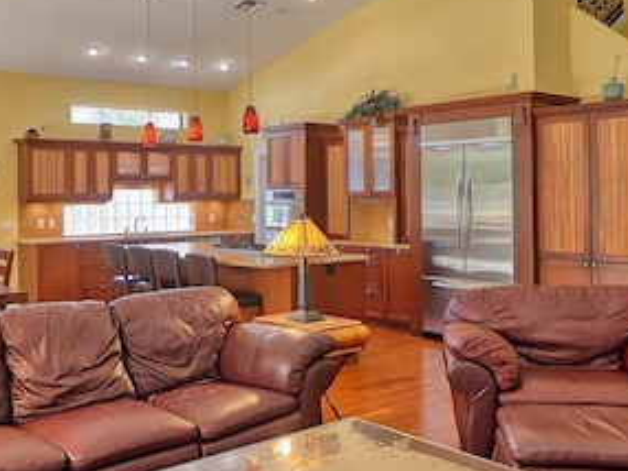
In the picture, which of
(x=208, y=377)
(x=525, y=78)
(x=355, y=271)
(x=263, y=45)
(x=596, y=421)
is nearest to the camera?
(x=596, y=421)

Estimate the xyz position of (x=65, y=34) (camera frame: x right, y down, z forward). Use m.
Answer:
(-2.68, -2.16, 7.60)

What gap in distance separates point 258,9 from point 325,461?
6.39 meters

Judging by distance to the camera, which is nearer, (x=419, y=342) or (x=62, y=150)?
(x=419, y=342)

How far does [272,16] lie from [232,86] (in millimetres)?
2168

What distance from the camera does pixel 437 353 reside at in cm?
646

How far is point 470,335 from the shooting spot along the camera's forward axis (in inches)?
137

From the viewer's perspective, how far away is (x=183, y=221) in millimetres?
10129

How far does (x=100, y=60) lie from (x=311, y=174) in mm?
2880

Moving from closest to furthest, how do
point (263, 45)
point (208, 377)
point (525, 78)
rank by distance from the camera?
1. point (208, 377)
2. point (525, 78)
3. point (263, 45)

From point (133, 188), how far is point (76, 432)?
6.71 metres

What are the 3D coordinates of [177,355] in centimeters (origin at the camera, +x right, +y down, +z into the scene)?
(-69, 60, 365)

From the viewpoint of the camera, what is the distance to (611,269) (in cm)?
590

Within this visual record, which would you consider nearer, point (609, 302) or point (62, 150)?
point (609, 302)

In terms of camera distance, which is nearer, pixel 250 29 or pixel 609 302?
pixel 609 302

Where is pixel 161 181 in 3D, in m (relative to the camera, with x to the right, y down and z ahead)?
(-2.02, -0.72, 9.48)

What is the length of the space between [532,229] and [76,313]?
4.18 m

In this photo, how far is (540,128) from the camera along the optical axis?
6.24 m

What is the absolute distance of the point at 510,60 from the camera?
23.3ft

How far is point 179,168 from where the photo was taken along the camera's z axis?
31.5ft

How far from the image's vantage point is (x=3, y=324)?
10.5 ft

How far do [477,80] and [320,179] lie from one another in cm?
218

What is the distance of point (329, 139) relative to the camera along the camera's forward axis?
867cm
